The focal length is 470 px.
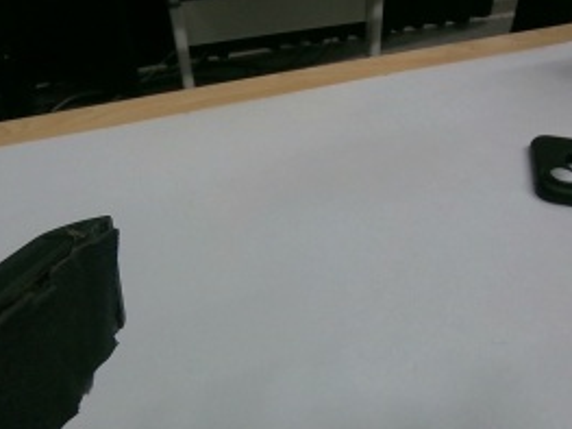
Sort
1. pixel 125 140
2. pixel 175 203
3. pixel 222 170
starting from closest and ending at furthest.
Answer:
pixel 175 203 < pixel 222 170 < pixel 125 140

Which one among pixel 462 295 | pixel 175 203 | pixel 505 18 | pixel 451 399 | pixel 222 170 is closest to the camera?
pixel 451 399

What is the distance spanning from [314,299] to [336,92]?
25.3 centimetres

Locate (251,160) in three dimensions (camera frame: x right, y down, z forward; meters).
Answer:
(-0.025, -0.040, 0.352)

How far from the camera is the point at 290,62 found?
2184 mm

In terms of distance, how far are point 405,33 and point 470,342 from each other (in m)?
2.52

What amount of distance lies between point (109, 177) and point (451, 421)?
10.60 inches

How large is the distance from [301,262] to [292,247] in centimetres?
1.4

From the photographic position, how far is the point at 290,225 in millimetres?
291

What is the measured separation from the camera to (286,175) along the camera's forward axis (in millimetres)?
334

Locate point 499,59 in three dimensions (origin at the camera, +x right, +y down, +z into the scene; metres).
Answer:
(0.226, -0.164, 0.490)

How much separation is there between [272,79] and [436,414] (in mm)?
409

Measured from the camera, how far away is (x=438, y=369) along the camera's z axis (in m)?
0.21

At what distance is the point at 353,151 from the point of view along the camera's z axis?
0.35 metres

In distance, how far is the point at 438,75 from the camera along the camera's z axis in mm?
465

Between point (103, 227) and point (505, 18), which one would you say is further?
point (505, 18)

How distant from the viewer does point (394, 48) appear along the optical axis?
2.29 m

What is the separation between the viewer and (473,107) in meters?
0.41

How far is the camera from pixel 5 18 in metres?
1.77

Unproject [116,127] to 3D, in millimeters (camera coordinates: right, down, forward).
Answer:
(-141, -72, 400)

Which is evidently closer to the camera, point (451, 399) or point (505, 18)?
point (451, 399)

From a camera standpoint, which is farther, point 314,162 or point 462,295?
point 314,162

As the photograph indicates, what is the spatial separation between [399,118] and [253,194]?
0.509 ft
